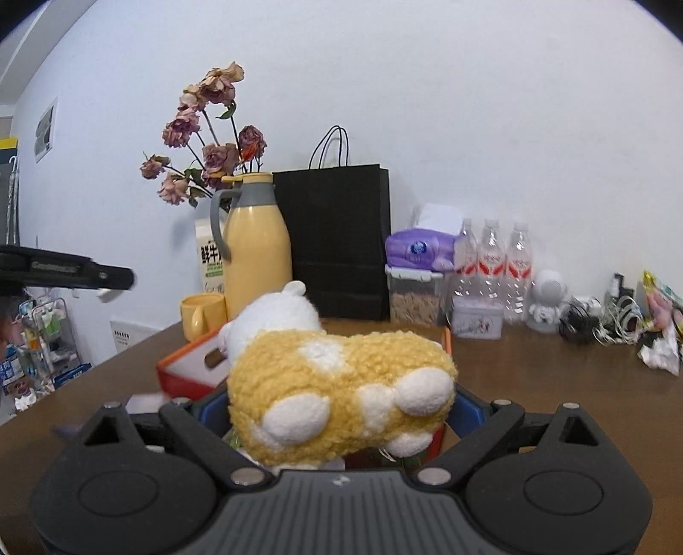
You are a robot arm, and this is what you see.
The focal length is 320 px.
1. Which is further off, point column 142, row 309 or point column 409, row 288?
Farther: point column 142, row 309
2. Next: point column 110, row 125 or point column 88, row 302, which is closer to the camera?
It's point column 110, row 125.
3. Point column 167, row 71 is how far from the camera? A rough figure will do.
It's about 74 cm away.
